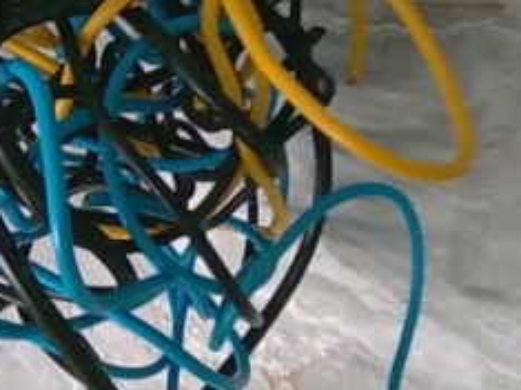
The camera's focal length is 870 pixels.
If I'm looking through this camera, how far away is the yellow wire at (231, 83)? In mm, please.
About 107 millimetres
